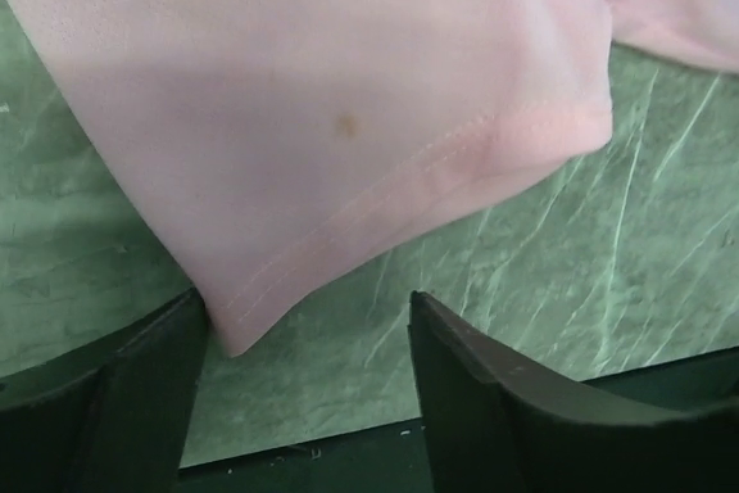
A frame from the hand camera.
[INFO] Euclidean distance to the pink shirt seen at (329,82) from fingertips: 2.5 in
